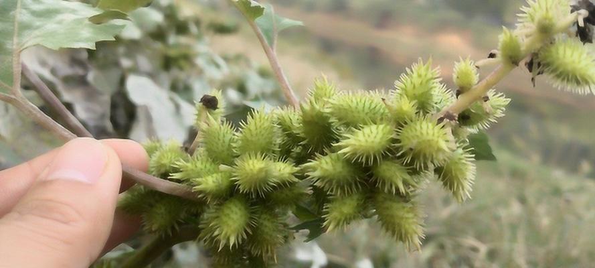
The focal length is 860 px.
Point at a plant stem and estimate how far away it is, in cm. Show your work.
Position in the image: (69, 135)
Edge pixels: (1, 94), (195, 199)
Span in the image = sqrt((195 - 1)^2 + (199 - 94)^2) = 221 px
True span: about 7.0 cm
Distance from the camera = focal length * true span / span in the image = 860 * 7.0 / 221 = 27.2 cm
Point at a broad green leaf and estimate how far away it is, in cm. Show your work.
Position in the image: (158, 110)
Edge pixels: (126, 80), (185, 137)
Span in the image = sqrt((185 - 126)^2 + (137 - 80)^2) = 82 px
True span: about 4.0 cm
Distance from the camera = focal length * true span / span in the image = 860 * 4.0 / 82 = 42.0 cm
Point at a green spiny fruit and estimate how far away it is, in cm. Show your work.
Position in the image: (367, 143)
Edge pixels: (338, 151), (394, 135)
Span in the image = sqrt((394 - 338)^2 + (151 - 135)^2) = 58 px
True span: about 1.7 cm
Distance from the camera = focal length * true span / span in the image = 860 * 1.7 / 58 = 25.2 cm
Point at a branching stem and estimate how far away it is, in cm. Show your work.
Position in the image: (505, 68)
Edge pixels: (436, 118), (583, 9)
Span in the image = sqrt((583 - 436)^2 + (118 - 9)^2) = 183 px
True span: about 5.2 cm
Distance from the camera = focal length * true span / span in the image = 860 * 5.2 / 183 = 24.4 cm
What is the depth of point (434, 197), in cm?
55.1
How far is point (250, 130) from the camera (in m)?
0.27
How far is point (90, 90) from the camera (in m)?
0.41
